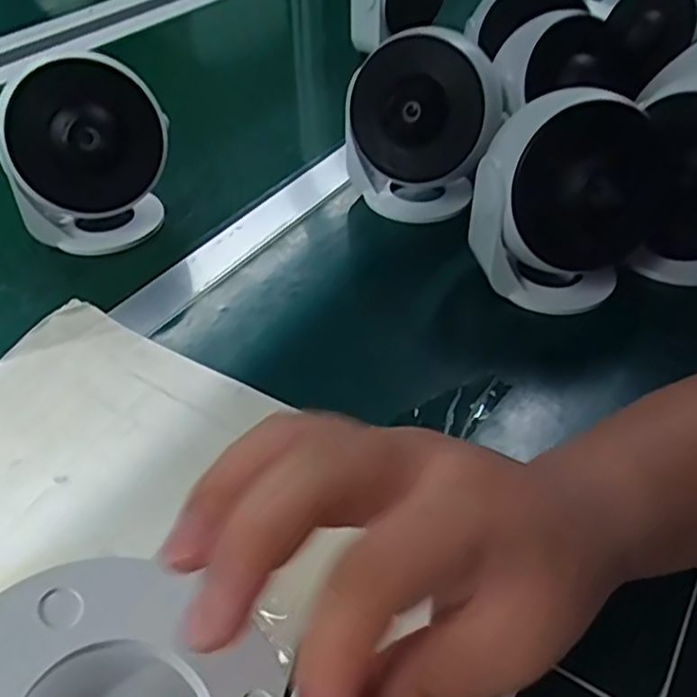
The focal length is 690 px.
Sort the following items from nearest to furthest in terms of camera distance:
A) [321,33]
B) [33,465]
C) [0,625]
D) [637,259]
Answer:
[0,625], [33,465], [637,259], [321,33]

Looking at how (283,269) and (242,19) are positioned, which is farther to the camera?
(242,19)

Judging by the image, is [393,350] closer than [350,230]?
Yes

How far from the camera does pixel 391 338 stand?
456 mm

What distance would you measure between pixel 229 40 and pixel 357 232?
3.379 ft

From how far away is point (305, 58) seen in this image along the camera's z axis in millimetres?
1313

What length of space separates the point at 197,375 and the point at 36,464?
10.4 centimetres

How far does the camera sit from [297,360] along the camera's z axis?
436mm

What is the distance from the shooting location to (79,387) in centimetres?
41.8

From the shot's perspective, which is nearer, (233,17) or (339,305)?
(339,305)

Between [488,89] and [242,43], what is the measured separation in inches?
40.04

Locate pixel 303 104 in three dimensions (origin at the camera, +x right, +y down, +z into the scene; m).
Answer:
(-0.089, -0.487, 1.370)

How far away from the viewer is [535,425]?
0.404m

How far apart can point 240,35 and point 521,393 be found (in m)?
1.193

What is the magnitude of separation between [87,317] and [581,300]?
33.7 cm

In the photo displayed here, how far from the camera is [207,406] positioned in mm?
408

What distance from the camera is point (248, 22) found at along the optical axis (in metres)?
1.338

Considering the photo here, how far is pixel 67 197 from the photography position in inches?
19.42

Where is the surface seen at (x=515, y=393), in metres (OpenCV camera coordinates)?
(0.102, 0.027, 0.421)

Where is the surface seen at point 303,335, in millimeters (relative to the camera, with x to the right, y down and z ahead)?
(-30, -9, 452)

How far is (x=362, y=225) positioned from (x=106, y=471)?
289mm

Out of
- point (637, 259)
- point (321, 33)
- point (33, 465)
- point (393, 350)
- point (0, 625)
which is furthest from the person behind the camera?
point (321, 33)

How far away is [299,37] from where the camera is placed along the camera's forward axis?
1300mm
